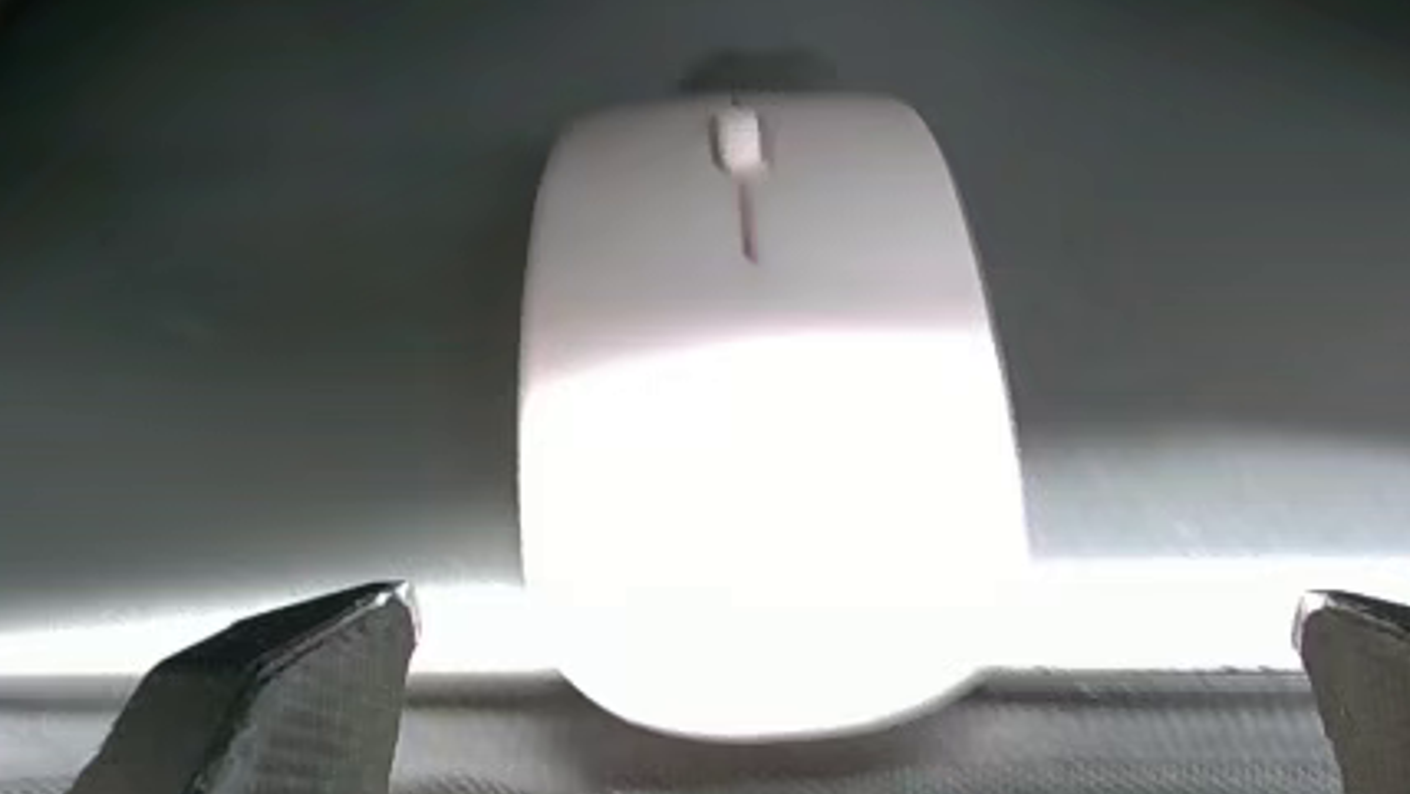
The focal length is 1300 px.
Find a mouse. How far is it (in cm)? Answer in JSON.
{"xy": [765, 400], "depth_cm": 13.4}
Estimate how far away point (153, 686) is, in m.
0.08
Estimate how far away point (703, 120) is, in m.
0.17
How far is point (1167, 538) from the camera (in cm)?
14.5
